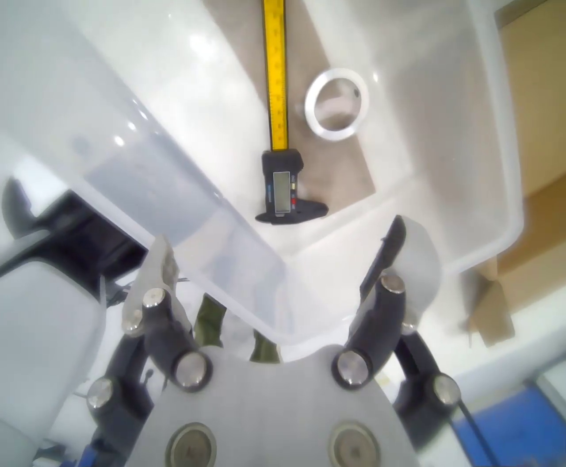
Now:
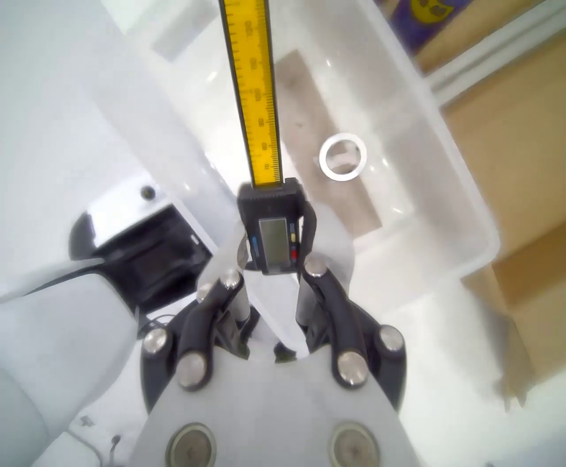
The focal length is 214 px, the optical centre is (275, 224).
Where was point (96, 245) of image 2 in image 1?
[35, 214]
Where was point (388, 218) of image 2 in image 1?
[383, 180]
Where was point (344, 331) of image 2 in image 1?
on the gripper
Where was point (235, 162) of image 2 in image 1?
[184, 112]
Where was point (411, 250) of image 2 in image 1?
[403, 215]
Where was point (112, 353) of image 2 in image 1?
[80, 343]
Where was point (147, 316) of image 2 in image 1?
[117, 283]
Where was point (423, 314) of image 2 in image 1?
hidden
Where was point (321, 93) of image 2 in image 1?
[307, 0]
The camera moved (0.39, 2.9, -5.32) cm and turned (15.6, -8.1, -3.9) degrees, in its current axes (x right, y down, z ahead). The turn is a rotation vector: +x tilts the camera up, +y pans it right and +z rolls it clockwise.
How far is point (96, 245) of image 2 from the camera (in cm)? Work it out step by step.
Match in image 1: (35, 214)
Lens distortion: too large to triangulate
Estimated depth: about 77.1 cm
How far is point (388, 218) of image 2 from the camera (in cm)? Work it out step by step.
Match in image 1: (383, 180)
Lens distortion: small
Corrected for the turn = (383, 180) rotated by (-15.6, 8.1, 3.9) degrees = (423, 247)
Parallax in x = 423 - 388 = 35 px
Pixels from centre = 423 - 275 = 148 px
Depth = (focal length * move right - pixels from centre * move ahead) / parallax = (214 * 0.39 - 148 * (-5.32)) / 35 = (83.46 - (-787.36)) / 35 = 870.82 / 35 = 24.9 cm
